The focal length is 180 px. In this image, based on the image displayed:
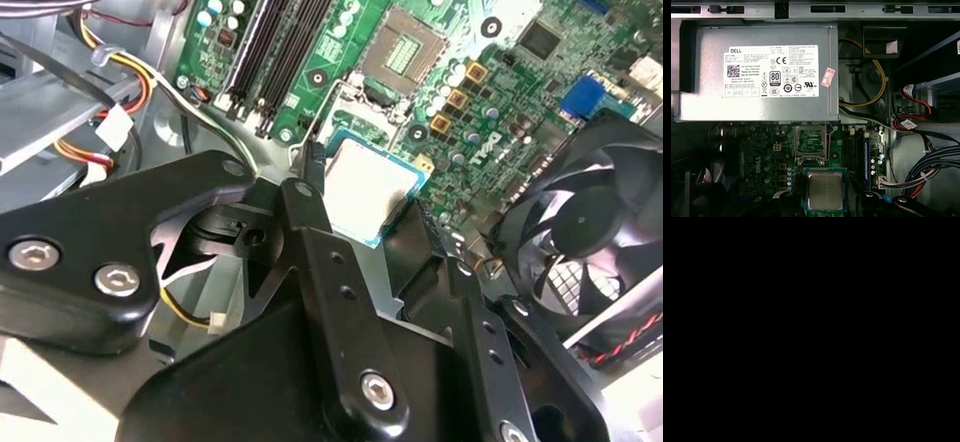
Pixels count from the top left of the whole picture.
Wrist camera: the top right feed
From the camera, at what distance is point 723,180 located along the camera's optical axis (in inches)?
8.64

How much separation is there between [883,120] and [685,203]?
0.27 metres

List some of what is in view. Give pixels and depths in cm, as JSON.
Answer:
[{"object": "socket", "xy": [810, 140], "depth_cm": 28.4}, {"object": "grey power-supply box", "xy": [761, 72], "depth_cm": 14.5}, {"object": "cpu", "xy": [826, 190], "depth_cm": 15.2}]

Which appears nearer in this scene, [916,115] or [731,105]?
[731,105]

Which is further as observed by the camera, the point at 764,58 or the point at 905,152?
the point at 905,152

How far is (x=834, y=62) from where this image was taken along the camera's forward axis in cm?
14.6

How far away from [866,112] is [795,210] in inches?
9.06

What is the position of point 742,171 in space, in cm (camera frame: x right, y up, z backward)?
(-11.6, -9.7, -28.2)

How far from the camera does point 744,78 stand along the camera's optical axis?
145 millimetres

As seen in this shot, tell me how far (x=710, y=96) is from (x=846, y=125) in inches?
7.77

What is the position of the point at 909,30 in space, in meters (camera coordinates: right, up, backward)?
(0.084, 0.073, -0.159)

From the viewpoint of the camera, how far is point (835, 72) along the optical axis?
0.14 m

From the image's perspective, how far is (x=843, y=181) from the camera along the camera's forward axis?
0.504 feet

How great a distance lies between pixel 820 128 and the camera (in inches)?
11.21

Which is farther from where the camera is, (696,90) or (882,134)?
(882,134)

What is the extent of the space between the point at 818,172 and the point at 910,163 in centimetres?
21.6

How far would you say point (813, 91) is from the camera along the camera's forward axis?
145 millimetres

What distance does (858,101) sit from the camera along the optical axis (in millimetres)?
297
